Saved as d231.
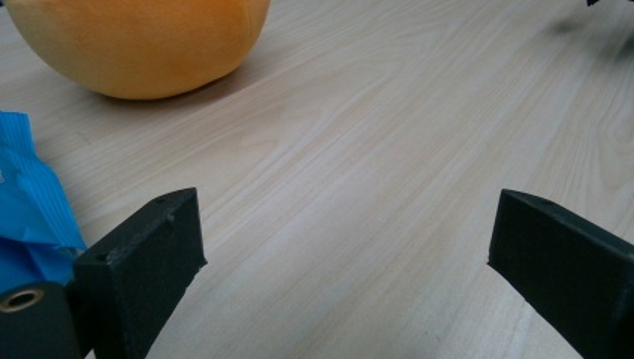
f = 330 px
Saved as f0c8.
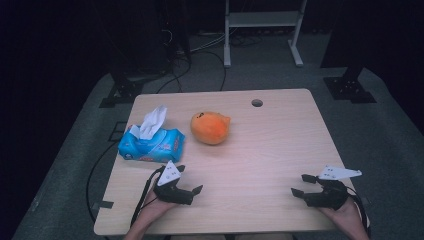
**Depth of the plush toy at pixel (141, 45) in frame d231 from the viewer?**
0.173 m

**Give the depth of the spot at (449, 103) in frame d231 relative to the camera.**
0.231 m

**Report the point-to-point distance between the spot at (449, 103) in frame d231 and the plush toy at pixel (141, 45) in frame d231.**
0.198 m

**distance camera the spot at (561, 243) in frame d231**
0.073 m

